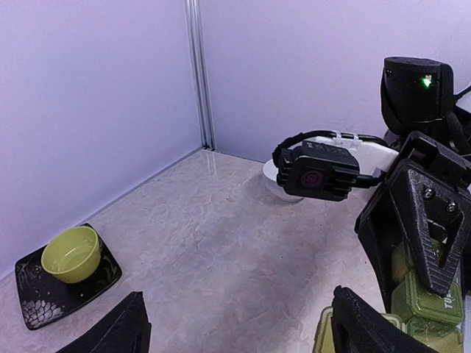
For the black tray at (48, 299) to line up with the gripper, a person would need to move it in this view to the right.
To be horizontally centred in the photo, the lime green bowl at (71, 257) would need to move right.
